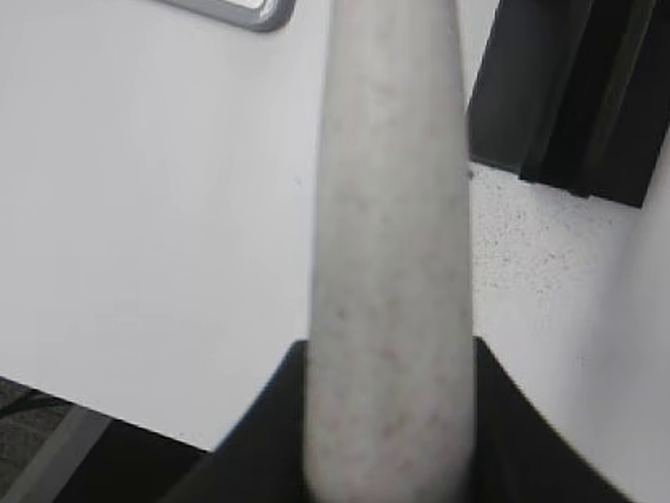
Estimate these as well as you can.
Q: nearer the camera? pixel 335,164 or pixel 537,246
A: pixel 335,164
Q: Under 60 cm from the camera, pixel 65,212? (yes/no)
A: Yes.
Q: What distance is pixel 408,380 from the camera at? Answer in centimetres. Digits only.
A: 8.1
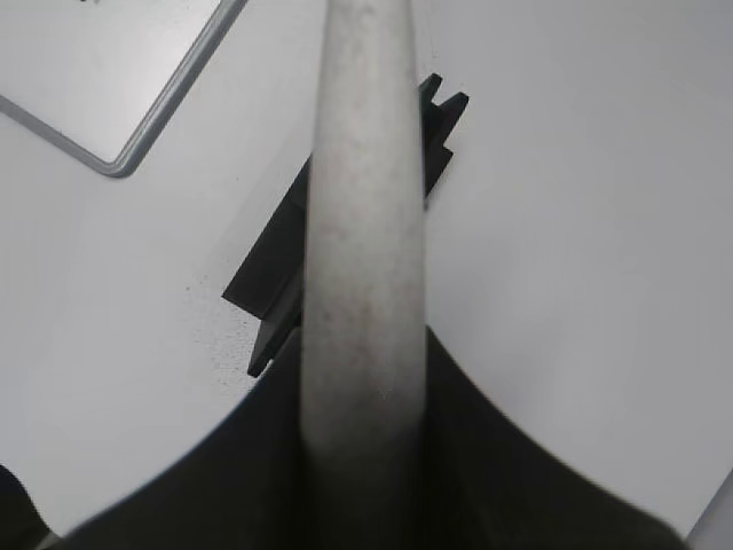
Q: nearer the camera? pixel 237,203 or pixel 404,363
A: pixel 404,363
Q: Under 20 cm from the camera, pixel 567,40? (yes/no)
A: No.
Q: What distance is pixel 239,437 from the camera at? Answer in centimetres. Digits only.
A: 7.8
